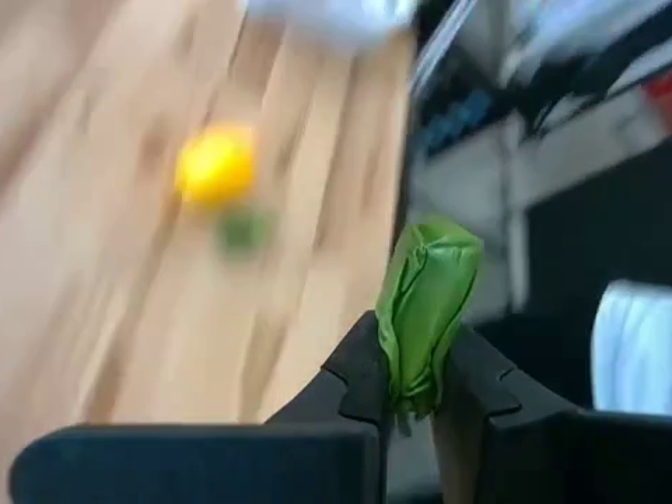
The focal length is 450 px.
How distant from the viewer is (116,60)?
1.191ft

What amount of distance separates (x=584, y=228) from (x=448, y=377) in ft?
7.217

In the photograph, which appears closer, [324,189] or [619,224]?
[324,189]

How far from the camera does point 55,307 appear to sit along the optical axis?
0.290 metres

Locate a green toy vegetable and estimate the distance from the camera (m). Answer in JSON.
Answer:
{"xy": [426, 311], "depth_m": 0.083}

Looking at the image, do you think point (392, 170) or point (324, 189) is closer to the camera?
point (324, 189)

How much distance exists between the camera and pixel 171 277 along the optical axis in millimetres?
339

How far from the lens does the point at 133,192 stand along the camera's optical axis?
1.118ft

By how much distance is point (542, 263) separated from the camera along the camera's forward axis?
2075 millimetres

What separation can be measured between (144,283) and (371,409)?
299 millimetres

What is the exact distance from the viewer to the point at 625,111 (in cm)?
318.8

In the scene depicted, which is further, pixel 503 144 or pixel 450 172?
pixel 503 144

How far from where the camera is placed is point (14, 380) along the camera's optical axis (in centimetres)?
26.7

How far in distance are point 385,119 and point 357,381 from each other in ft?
1.712

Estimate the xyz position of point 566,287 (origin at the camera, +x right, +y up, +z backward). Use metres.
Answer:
(1.014, -0.157, -1.928)

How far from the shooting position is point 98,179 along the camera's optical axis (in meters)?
0.328

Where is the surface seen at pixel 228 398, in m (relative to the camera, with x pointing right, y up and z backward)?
(-0.078, -0.108, -0.337)

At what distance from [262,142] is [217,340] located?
0.620 feet
